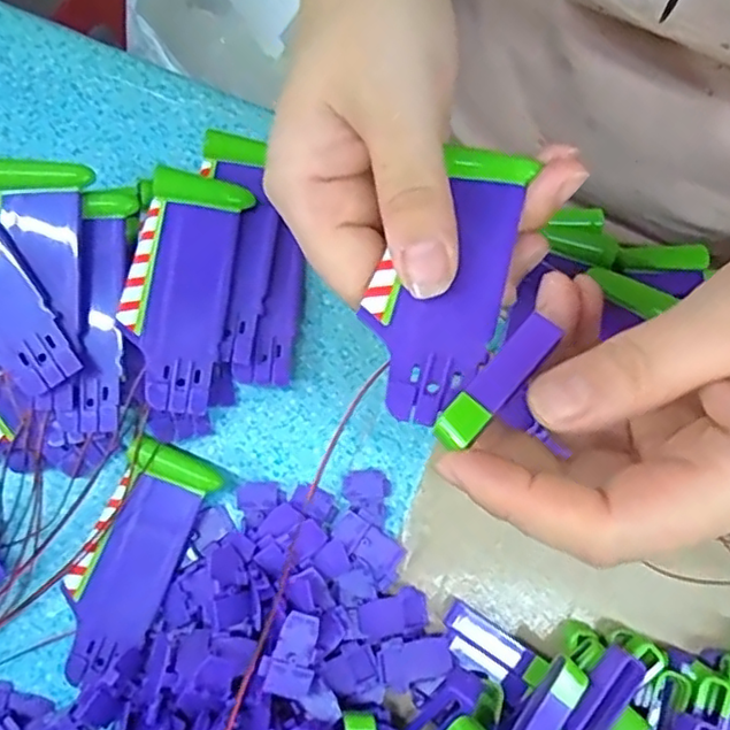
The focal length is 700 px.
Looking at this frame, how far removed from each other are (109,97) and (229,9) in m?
0.491

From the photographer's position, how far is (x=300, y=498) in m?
0.266

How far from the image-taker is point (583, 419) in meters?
0.170

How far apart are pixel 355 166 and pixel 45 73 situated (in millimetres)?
182

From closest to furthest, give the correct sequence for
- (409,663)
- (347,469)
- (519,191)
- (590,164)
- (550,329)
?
(550,329), (519,191), (409,663), (347,469), (590,164)

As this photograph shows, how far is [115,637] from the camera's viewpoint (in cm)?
25.2

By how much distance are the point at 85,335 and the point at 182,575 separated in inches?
3.73

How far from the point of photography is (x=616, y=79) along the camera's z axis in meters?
0.279

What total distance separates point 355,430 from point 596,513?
0.132m

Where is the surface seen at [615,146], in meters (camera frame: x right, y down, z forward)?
(0.108, -0.094, 0.299)

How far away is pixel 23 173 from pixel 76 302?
50mm

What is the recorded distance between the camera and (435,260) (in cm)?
19.2

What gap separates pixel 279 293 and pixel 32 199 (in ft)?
0.313

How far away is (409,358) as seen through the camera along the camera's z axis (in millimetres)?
191

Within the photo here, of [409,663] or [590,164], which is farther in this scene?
[590,164]

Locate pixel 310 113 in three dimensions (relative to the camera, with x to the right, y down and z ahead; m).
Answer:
(-0.015, -0.070, 0.192)

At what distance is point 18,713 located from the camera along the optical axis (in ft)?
0.825

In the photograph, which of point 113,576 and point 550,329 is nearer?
point 550,329

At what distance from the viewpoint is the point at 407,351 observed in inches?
7.55

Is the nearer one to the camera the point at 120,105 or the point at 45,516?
the point at 45,516

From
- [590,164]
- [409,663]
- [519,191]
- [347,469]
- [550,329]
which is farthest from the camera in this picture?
[590,164]

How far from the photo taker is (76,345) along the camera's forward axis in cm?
25.3

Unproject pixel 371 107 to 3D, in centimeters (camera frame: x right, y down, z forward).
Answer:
(0.2, -6.7, 18.1)
